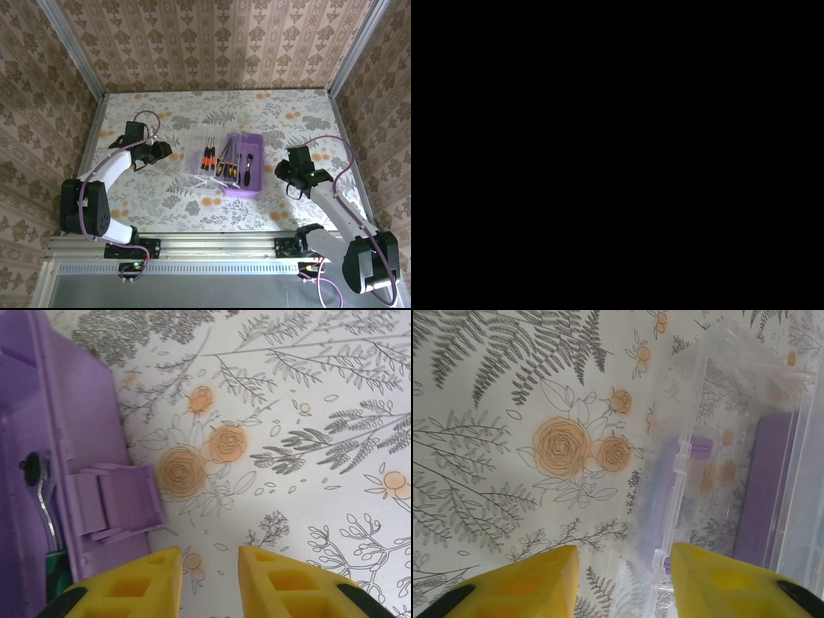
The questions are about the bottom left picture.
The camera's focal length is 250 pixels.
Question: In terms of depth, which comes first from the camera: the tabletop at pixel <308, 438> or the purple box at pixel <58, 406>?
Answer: the purple box

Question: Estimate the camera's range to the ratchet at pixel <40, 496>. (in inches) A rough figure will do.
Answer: 8 inches

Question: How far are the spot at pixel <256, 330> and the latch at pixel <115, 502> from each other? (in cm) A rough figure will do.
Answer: 15 centimetres

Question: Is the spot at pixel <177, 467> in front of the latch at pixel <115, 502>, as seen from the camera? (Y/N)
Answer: N

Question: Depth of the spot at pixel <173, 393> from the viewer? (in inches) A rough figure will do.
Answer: 8 inches

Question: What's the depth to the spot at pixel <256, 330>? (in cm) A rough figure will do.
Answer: 18 centimetres

